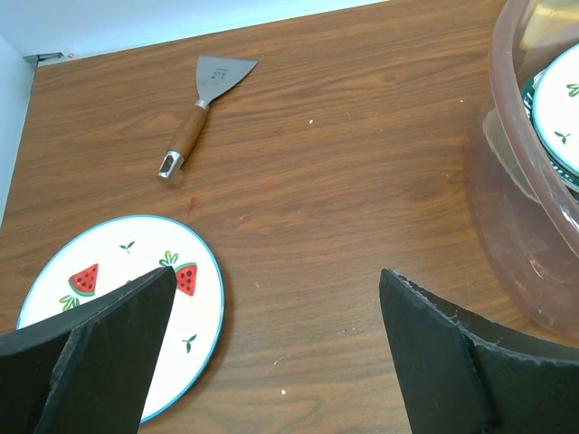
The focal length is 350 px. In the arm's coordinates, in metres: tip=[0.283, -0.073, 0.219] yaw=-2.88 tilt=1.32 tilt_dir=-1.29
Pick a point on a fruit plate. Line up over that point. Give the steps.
Fruit plate: at (115, 252)
Spot straight below the gripper: (307, 346)
Gap right in the picture ≈ -0.203 m
Gap up in the picture ≈ 0.097 m
Picture right, in the arm's axes = (cos(yaw), sin(yaw)) = (cos(-2.88), sin(-2.88)) = (-0.966, -0.259)
Picture up, in the arm's axes = (-sin(yaw), cos(yaw)) = (0.259, -0.966)
Move = gap right · picture right + gap up · picture up = -0.203 · (-0.966, -0.259) + 0.097 · (0.259, -0.966) = (0.221, -0.041) m
New position = tip + move = (0.283, -0.073) + (0.221, -0.041) = (0.504, -0.114) m
Length of the move = √(0.221² + (-0.041)²) = 0.225 m
Lined up to begin with (within 0.02 m)? 0.225 ≥ 0.02, so no
